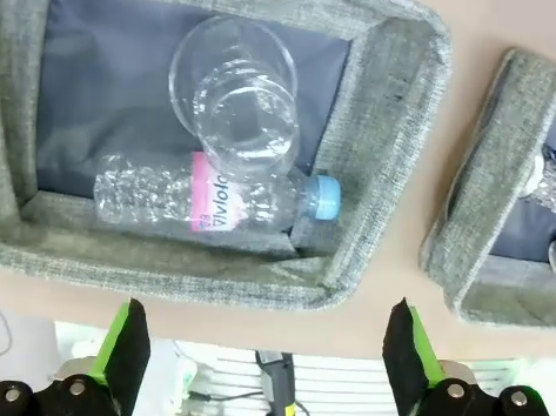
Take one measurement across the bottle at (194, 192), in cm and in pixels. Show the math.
True span ~ 16.9 cm
Endpoints: (94, 192), (339, 192)
Span in pixels = 339 - 94 = 245 px
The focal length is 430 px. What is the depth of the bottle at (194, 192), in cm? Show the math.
Distance = focal length * true span / span in pixels = 430 * 16.9 / 245 = 29.7 cm
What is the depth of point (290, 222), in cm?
31.0
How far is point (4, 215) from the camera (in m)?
0.28
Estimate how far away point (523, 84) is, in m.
0.25
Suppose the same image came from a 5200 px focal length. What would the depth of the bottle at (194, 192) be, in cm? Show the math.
Distance = focal length * true span / span in pixels = 5200 * 16.9 / 245 = 358.7 cm
